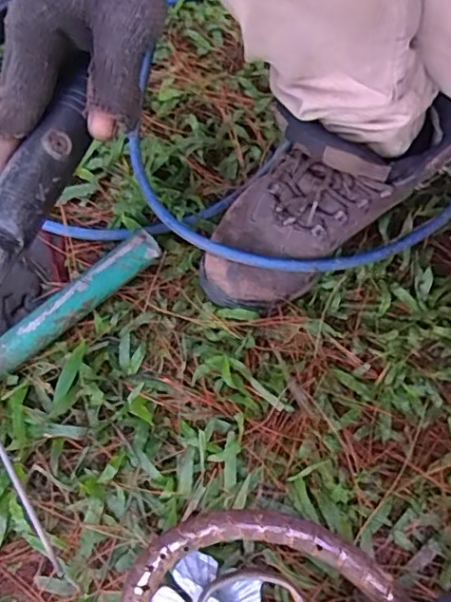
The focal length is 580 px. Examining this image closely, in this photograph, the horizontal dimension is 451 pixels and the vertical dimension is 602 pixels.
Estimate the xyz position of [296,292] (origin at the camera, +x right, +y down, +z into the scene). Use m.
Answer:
(0.065, -0.007, 0.557)

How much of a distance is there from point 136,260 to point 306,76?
0.20 m

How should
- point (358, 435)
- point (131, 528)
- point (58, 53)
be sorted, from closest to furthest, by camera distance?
point (58, 53)
point (131, 528)
point (358, 435)

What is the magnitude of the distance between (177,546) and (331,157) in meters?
0.30

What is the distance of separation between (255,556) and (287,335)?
0.626 feet

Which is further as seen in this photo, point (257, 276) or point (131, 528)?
point (257, 276)

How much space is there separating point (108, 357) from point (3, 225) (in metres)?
0.23

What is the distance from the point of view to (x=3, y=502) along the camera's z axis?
0.43m

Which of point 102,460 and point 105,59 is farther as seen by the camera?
point 102,460

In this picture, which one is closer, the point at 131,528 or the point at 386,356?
the point at 131,528

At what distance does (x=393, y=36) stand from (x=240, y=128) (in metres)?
0.27

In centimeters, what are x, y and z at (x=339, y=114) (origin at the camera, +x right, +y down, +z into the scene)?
(8.0, -13.3, 43.7)

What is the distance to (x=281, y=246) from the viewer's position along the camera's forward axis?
525 mm

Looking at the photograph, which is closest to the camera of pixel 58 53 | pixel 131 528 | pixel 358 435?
pixel 58 53

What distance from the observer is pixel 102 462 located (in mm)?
482

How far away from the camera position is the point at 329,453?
500mm

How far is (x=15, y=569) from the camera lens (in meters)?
0.44

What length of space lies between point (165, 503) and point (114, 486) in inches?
1.74

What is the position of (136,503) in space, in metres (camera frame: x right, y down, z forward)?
(-0.073, 0.165, 0.460)

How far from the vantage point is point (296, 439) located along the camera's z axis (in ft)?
1.64

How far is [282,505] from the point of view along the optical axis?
478 mm

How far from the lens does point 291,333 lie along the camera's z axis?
0.54 meters

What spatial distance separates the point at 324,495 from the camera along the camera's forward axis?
1.553 feet
